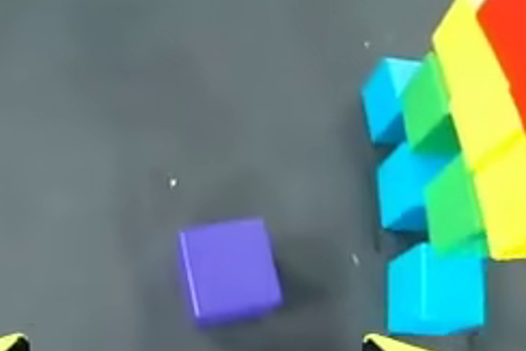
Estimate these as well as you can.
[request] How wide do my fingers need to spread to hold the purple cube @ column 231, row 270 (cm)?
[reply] 3.0 centimetres
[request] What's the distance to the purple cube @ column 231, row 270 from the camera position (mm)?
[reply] 146 millimetres
